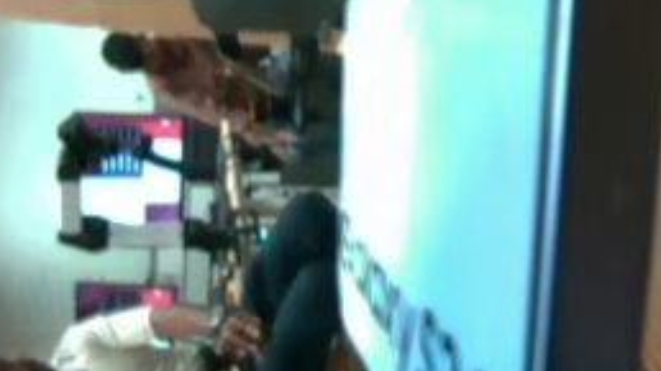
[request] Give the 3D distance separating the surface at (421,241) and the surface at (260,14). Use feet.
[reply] 0.2 feet
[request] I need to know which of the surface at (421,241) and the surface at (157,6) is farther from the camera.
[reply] The surface at (157,6)
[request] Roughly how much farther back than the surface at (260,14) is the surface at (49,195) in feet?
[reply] 13.1 feet
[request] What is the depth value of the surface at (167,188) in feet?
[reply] 12.2 feet
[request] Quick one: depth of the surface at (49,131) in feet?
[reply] 13.3 feet
